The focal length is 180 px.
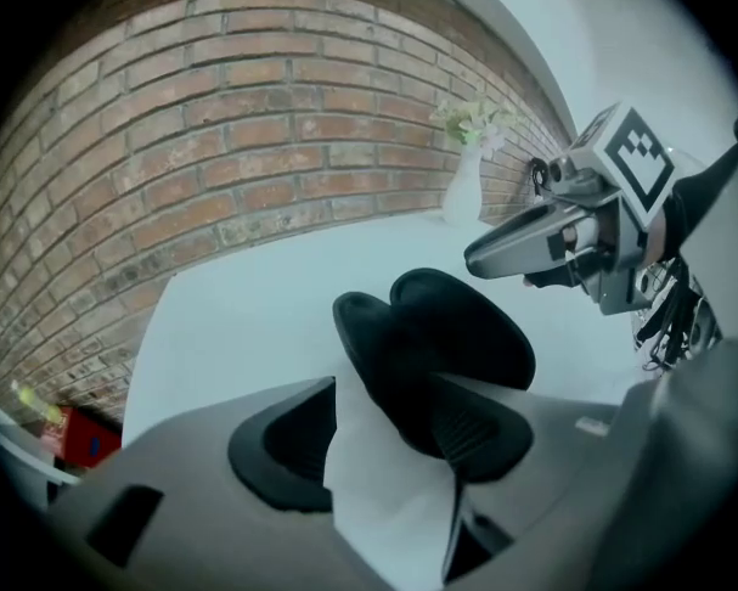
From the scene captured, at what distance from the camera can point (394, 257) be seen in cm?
31.6

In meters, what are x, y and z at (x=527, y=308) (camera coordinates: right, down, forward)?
(0.229, 0.021, 0.215)

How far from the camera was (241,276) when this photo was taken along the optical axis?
0.272 meters

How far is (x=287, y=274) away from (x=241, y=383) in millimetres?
176

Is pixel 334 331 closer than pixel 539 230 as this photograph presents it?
No

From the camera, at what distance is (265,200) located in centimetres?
31.3

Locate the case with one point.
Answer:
(443, 339)

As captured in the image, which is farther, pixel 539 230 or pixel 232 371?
pixel 232 371

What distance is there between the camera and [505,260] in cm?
11.0

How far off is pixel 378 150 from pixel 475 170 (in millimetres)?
239

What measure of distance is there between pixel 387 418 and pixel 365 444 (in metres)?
0.026

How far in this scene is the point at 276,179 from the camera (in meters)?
0.300

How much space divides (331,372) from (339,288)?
12.1 centimetres

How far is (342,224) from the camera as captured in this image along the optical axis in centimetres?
42.9

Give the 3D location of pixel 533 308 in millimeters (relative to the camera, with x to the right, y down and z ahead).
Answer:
(241, 21, 215)

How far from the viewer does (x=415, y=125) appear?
13.83 inches

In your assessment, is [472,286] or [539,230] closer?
[539,230]

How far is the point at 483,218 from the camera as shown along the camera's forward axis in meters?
0.721
